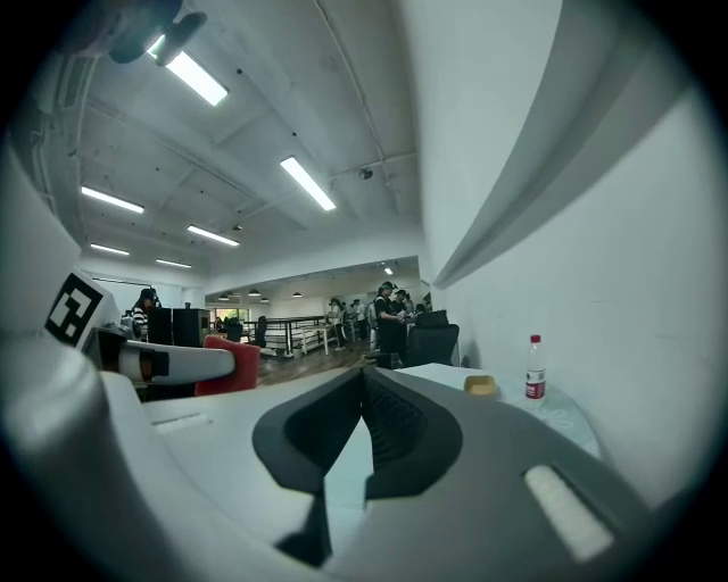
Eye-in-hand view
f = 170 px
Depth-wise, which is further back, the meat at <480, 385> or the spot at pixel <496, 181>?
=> The meat at <480, 385>
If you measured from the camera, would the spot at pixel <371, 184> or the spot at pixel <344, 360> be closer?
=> The spot at pixel <371, 184>
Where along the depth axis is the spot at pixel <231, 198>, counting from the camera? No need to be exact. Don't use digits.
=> Nine feet
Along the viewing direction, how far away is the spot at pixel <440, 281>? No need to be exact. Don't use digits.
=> Nine feet
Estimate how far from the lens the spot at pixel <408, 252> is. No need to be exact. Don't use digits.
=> Eleven feet
